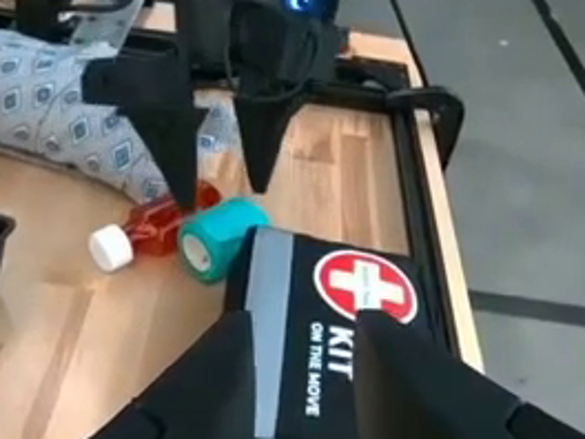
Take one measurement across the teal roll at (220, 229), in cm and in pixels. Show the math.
Real span: about 6.3 cm
Edge pixels: (189, 268), (245, 200)
Apparent span = sqrt((245 - 189)^2 + (268 - 200)^2) = 88 px
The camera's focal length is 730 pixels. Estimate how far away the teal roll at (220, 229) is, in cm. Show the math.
Distance from the camera = focal length * real span / apparent span = 730 * 6.3 / 88 = 52.3 cm
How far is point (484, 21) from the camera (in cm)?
319.0
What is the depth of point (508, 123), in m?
2.530
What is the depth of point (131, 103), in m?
0.411
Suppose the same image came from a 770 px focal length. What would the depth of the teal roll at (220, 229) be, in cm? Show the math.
Distance from the camera = focal length * real span / apparent span = 770 * 6.3 / 88 = 55.1 cm
